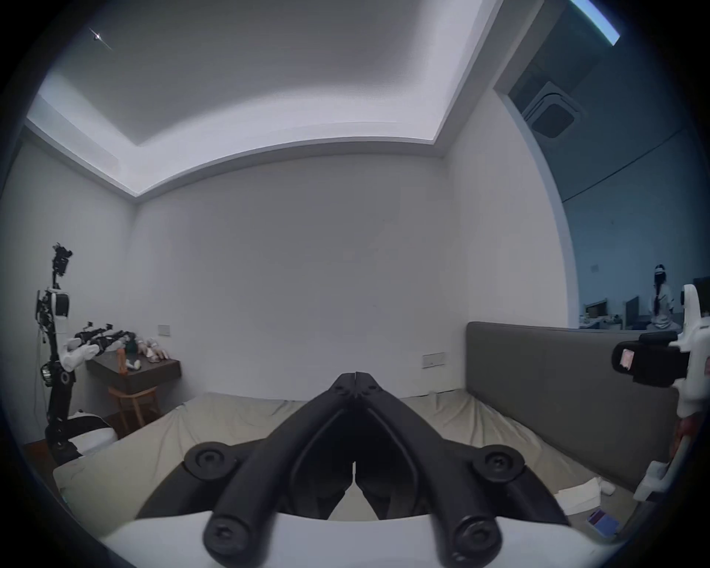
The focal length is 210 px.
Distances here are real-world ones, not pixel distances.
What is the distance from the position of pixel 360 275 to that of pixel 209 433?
52.69 inches

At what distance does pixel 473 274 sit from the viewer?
1.328 metres

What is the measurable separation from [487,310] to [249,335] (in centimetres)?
161.5

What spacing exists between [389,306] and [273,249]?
0.906m

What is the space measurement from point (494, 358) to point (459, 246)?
33.16 inches

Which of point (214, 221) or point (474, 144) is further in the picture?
point (214, 221)

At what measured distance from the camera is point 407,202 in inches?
57.87

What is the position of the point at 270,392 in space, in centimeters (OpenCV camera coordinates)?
(-60.2, 77.0, 130.0)

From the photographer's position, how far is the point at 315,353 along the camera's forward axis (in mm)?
1340

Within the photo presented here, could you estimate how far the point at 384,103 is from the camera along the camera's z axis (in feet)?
3.872

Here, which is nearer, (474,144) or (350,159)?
(474,144)

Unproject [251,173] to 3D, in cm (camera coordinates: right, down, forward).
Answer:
(-88.4, -95.0, 149.4)

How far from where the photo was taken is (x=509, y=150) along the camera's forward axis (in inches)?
30.01

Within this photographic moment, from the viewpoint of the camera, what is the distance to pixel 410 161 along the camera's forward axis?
152.0 cm

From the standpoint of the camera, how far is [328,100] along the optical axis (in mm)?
1149

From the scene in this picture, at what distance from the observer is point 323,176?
1489 mm

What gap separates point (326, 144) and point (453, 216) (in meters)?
1.133

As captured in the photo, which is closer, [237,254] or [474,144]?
[474,144]

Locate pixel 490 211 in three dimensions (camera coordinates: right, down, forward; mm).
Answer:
(819, -443, 1055)

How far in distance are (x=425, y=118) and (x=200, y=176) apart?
2.033 m

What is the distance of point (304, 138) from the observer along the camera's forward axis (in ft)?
4.484
